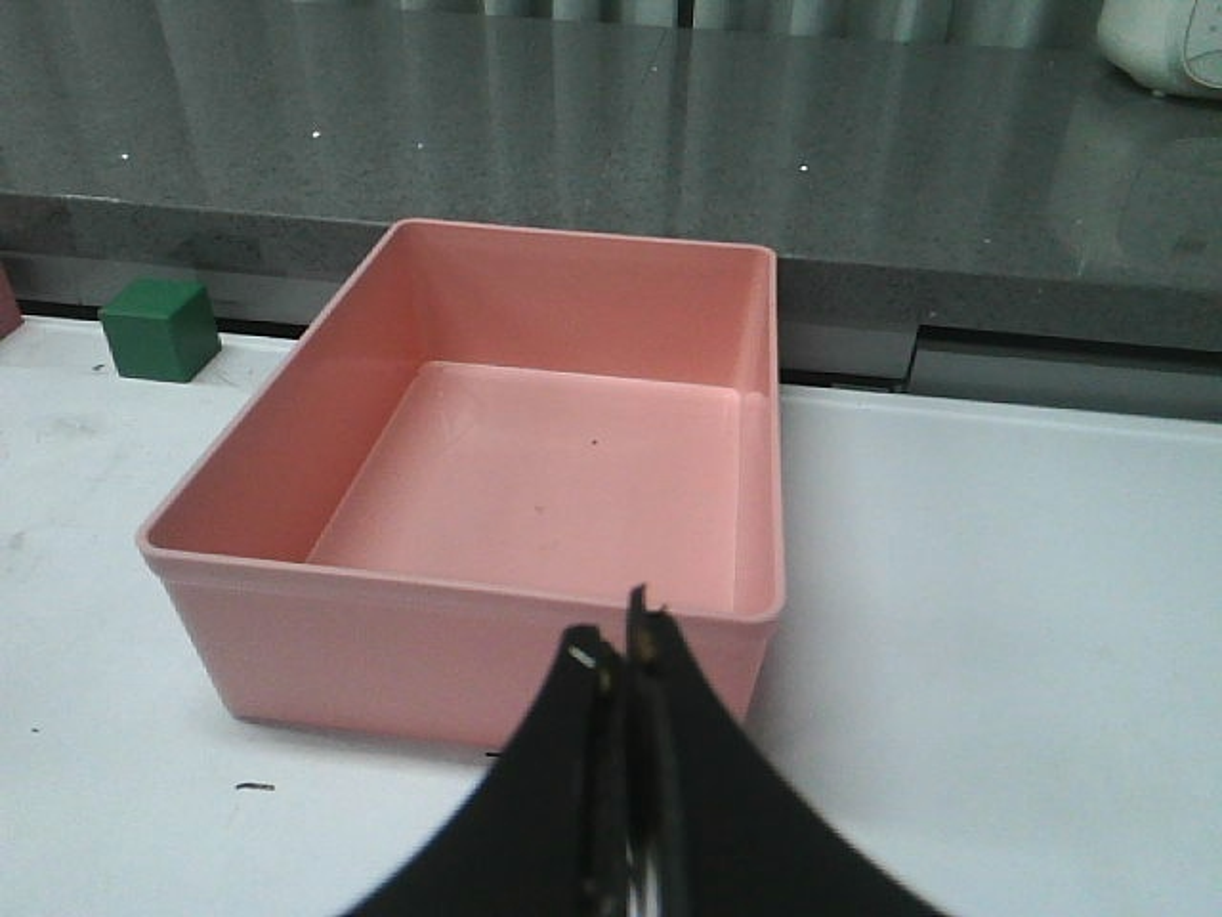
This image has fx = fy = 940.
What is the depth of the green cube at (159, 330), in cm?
62.0
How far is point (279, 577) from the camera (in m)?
0.342
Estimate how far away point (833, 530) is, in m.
0.519
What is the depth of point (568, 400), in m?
0.612
